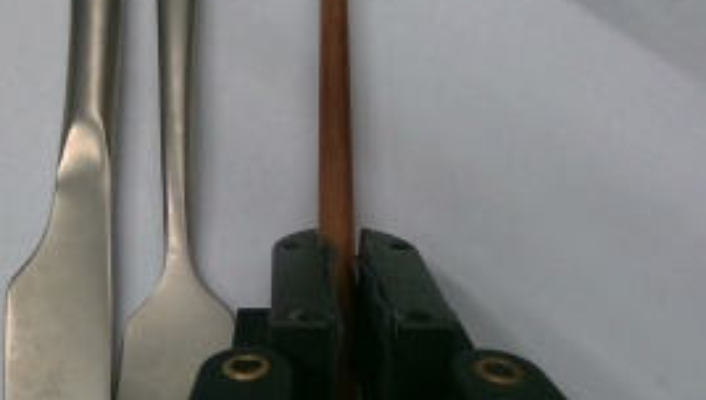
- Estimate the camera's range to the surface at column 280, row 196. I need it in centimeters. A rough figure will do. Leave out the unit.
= 12
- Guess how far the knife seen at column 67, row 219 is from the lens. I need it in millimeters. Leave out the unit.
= 110
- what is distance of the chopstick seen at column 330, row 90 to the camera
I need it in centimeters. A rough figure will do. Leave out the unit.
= 13
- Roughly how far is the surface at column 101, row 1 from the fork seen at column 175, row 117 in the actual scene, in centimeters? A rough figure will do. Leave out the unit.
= 4
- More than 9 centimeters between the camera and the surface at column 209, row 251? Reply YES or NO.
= YES.
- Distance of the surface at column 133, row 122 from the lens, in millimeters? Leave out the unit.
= 122
